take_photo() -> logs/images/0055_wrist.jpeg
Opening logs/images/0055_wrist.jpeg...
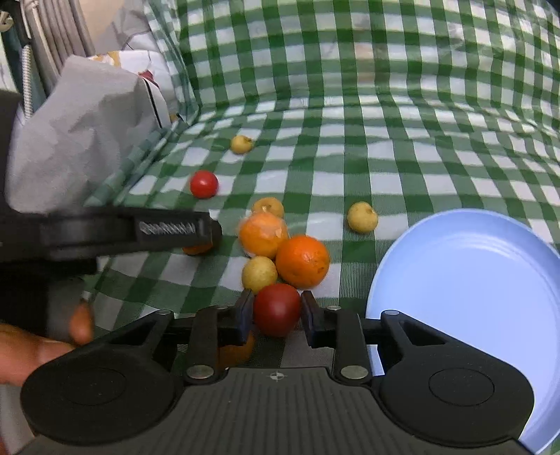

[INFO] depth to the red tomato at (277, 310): 5 inches
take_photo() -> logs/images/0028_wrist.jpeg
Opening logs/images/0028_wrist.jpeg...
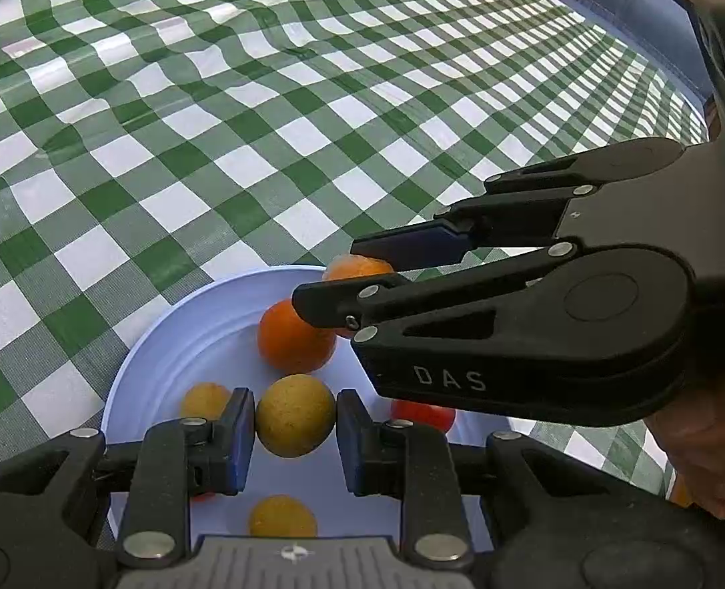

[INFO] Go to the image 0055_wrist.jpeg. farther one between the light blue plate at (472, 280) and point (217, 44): point (217, 44)
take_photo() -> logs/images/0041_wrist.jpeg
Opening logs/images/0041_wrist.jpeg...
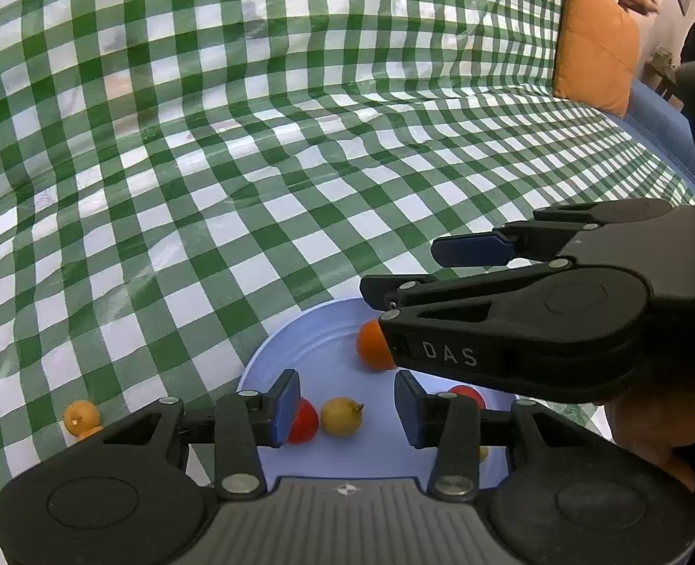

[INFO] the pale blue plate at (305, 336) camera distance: 10 inches
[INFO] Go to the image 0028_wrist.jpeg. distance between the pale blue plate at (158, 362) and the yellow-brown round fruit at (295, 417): 4 inches
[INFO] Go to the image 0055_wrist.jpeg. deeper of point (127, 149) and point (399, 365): point (127, 149)
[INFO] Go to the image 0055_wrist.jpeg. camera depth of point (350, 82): 18 inches
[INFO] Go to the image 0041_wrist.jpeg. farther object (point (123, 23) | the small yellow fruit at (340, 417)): point (123, 23)
